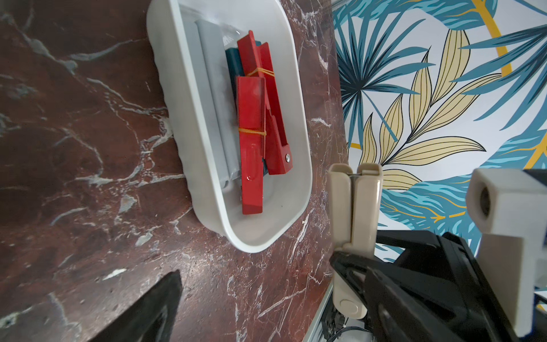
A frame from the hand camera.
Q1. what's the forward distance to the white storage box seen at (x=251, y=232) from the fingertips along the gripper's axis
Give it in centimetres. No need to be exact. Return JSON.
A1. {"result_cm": 9}

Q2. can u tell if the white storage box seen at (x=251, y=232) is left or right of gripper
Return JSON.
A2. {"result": "left"}

